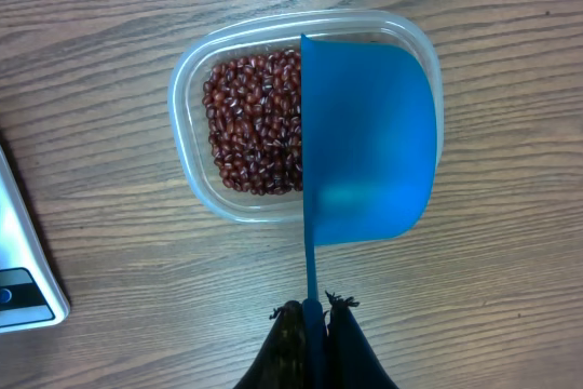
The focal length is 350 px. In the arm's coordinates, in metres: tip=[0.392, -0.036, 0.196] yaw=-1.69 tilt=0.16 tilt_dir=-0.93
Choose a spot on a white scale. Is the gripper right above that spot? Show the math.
White scale: pixel (25, 303)
Where the gripper would land: (300, 174)
Error right in the picture ~ -0.224 m
Error up in the picture ~ -0.112 m
Picture right, in the arm's axes = (cos(yaw), sin(yaw)) = (cos(-1.69), sin(-1.69)) = (-0.119, -0.993)
Picture up, in the arm's axes = (-sin(yaw), cos(yaw)) = (0.993, -0.119)
Move = error right * picture right + error up * picture up = -0.224 * (-0.119, -0.993) + (-0.112) * (0.993, -0.119) = (-0.085, 0.236) m
New position = tip + move = (0.392, -0.036) + (-0.085, 0.236) = (0.307, 0.200) m
Distance to move = sqrt((-0.085)**2 + 0.236**2) = 0.251 m
Lined up (within 0.02 m)? 0.251 >= 0.02, so no
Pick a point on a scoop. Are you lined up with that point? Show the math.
Scoop: pixel (368, 106)
Where the gripper would land: (300, 174)
Error right in the picture ~ 0.031 m
Error up in the picture ~ 0.050 m
Picture right, in the arm's axes = (cos(yaw), sin(yaw)) = (cos(-1.69), sin(-1.69)) = (-0.119, -0.993)
Picture up, in the arm's axes = (-sin(yaw), cos(yaw)) = (0.993, -0.119)
Move = error right * picture right + error up * picture up = 0.031 * (-0.119, -0.993) + 0.050 * (0.993, -0.119) = (0.046, -0.037) m
New position = tip + move = (0.392, -0.036) + (0.046, -0.037) = (0.438, -0.073) m
Distance to move = sqrt(0.046**2 + (-0.037)**2) = 0.059 m
Lined up (within 0.02 m)? 0.059 >= 0.02, so no
